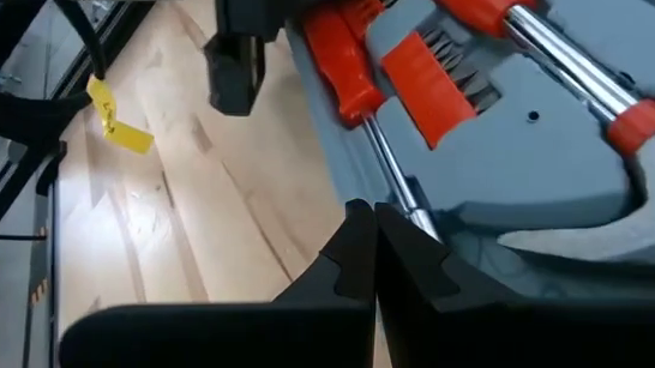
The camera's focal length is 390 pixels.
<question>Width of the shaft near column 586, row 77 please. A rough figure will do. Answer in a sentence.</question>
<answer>The shaft near column 586, row 77 is approximately 1 cm in width.</answer>
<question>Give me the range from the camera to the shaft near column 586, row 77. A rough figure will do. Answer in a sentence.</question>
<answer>From the viewpoint of this photo, the shaft near column 586, row 77 is 12 cm away.</answer>
